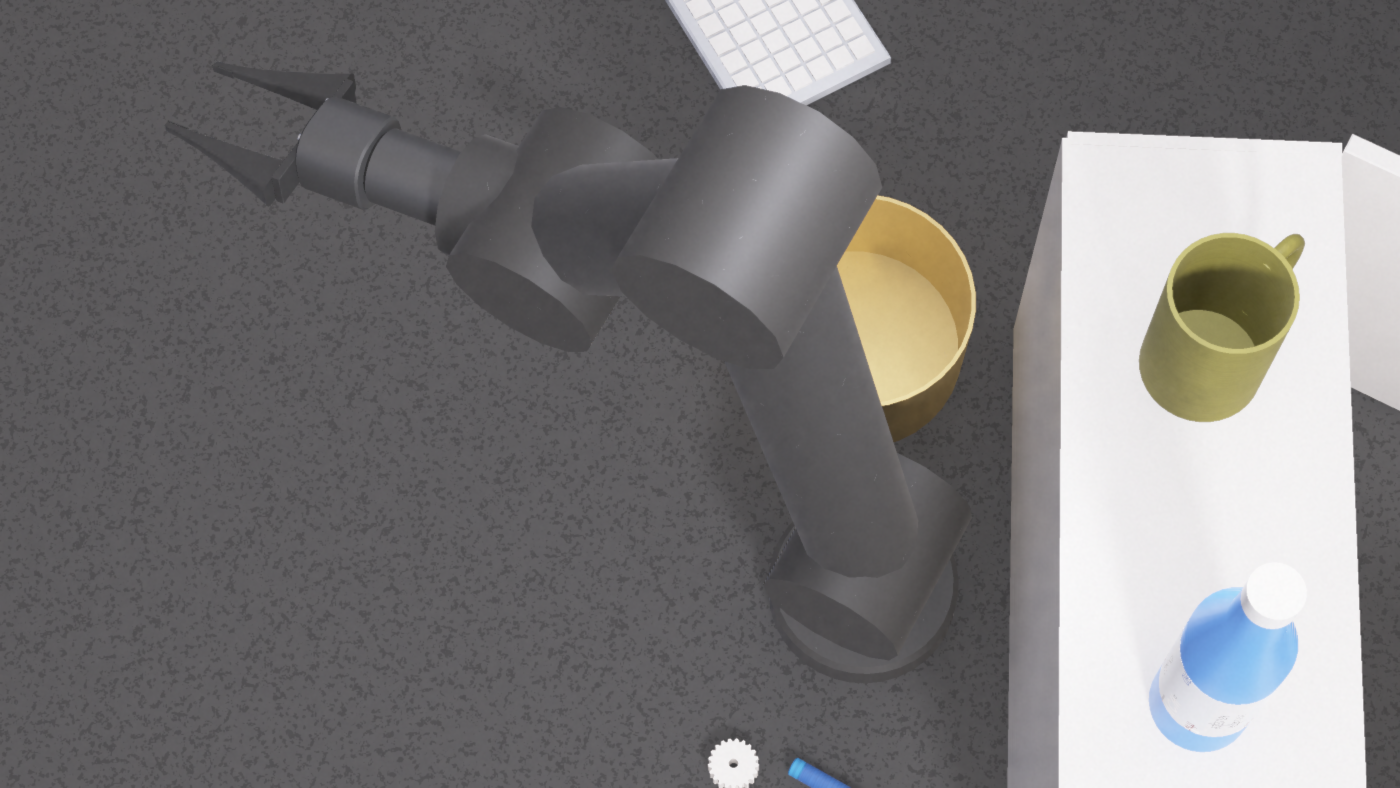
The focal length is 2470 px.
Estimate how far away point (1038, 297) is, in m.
1.71
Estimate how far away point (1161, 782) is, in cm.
144.6
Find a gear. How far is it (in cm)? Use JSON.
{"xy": [737, 757], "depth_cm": 176.9}
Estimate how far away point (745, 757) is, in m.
1.77
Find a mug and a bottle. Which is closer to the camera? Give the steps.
Mug: at (1224, 312), depth ≈ 154.3 cm
Bottle: at (1229, 660), depth ≈ 130.6 cm
Comparison: 130.6 < 154.3
Closer to the camera: bottle
